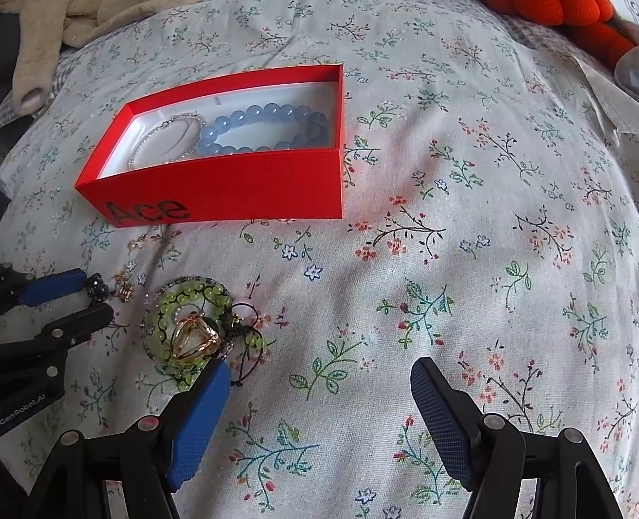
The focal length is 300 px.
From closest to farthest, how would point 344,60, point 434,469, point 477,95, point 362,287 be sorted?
point 434,469, point 362,287, point 477,95, point 344,60

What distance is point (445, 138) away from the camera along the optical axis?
8.42 inches

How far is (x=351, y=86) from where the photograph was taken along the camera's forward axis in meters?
0.243

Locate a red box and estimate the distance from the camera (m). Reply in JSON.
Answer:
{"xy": [232, 190], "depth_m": 0.160}

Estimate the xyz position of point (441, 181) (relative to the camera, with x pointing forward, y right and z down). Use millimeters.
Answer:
(190, 83, -55)

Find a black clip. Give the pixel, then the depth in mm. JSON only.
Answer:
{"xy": [97, 286], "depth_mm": 166}

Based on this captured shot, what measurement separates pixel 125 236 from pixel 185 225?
60mm

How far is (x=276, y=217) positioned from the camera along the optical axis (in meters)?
0.183

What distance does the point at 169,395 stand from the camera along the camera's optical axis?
0.136 m

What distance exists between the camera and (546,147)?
211 millimetres

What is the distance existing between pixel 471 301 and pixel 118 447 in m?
0.177

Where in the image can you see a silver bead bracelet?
(164, 136)

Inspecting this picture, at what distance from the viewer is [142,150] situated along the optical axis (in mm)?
188

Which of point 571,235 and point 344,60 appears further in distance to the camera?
point 344,60

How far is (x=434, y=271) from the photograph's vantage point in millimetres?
168

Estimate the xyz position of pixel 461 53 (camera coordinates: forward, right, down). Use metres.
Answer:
(0.294, 0.183, -0.276)

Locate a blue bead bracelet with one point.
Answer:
(266, 129)

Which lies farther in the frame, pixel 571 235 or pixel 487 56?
pixel 487 56

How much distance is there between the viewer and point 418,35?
0.304m

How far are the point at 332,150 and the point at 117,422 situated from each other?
19.7 cm

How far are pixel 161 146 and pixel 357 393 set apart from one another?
0.678ft
